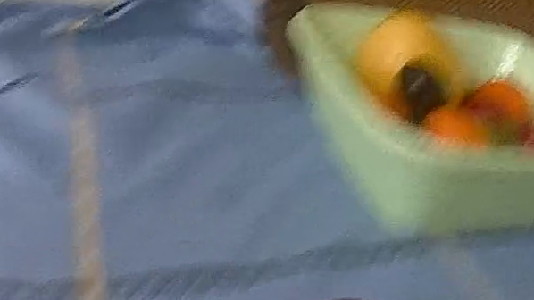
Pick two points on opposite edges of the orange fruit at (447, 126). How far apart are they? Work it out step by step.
Actual span ≈ 3.3 cm
Opposite edges: (422, 126), (487, 126)
Apparent span = 487 − 422 = 65 px
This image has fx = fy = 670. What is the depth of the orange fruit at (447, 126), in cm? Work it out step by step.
Distance = focal length × actual span ÷ apparent span = 670 × 3.3 ÷ 65 = 34.0 cm
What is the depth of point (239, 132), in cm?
33.9
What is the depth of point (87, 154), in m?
0.28
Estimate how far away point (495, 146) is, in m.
0.34
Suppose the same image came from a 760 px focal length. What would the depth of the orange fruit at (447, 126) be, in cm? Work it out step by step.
Distance = focal length × actual span ÷ apparent span = 760 × 3.3 ÷ 65 = 38.6 cm
